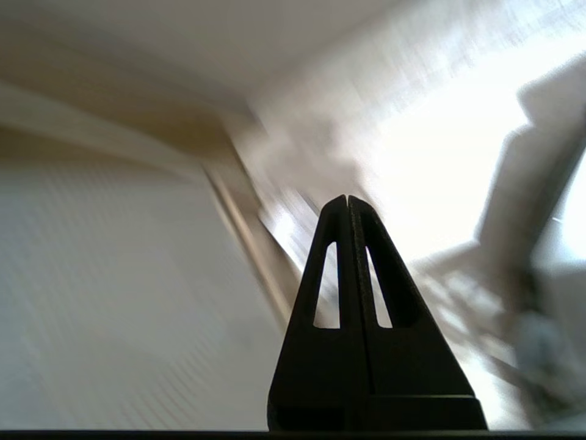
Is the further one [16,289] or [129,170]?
[129,170]

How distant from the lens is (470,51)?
61.3 centimetres

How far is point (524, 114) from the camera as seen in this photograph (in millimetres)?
602

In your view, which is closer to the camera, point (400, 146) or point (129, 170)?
point (129, 170)

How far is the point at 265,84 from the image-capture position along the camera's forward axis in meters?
0.637

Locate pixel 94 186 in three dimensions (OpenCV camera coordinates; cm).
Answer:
(-19.9, -3.3, 40.5)

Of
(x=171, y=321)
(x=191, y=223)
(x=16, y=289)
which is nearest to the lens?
(x=16, y=289)

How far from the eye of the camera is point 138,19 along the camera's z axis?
1.155ft

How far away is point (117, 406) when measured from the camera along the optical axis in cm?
31.6

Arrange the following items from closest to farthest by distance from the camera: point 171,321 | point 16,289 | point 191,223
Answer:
1. point 16,289
2. point 171,321
3. point 191,223

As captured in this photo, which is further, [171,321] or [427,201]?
[427,201]

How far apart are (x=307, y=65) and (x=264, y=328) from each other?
41.7cm

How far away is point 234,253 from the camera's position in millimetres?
611

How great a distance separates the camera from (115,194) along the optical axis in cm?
42.8

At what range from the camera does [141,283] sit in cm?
40.2

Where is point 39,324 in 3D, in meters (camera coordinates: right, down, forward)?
(-0.184, 0.076, 0.291)

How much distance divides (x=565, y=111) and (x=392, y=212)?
1.004 feet

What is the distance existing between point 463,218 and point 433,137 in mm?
142

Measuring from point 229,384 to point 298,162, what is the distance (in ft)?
1.318

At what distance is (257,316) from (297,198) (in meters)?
0.234

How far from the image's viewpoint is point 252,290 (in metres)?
0.606

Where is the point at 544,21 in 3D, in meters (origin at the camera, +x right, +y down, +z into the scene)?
(0.382, -0.302, 0.582)

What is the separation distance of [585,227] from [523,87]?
0.966 feet
